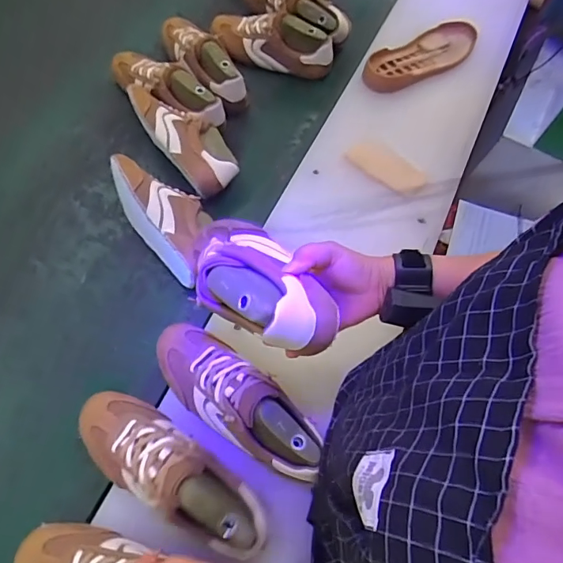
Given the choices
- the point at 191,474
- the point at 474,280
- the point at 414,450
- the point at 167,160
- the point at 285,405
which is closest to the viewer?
the point at 414,450

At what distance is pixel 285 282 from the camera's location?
0.41 metres

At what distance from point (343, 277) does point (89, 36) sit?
4.307 feet

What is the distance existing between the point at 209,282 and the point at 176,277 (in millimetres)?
300

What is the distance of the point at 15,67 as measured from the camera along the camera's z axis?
1.32 m

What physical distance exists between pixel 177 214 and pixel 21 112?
0.98m

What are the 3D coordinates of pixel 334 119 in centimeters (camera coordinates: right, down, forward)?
(9.4, -29.0, 82.8)

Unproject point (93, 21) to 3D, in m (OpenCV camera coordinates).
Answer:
(-0.541, -0.748, 1.330)

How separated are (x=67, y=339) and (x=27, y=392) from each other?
3.33 inches

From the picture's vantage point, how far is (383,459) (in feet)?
0.88

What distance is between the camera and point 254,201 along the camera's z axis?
772 millimetres

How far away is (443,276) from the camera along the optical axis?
1.465ft

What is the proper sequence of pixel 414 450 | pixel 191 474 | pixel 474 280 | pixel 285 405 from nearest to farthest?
pixel 414 450 → pixel 474 280 → pixel 191 474 → pixel 285 405

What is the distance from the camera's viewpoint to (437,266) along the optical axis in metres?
0.45

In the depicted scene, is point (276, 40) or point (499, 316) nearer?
point (499, 316)

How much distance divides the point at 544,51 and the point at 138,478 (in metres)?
1.14

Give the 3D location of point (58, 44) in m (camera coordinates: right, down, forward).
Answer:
(-0.651, -0.690, 1.344)

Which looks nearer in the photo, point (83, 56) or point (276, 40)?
point (276, 40)

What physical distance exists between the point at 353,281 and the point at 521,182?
72.7 cm

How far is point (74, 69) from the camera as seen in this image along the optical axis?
1402mm

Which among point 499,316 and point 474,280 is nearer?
point 499,316

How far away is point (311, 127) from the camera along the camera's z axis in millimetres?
860

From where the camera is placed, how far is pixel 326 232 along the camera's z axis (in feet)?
2.33
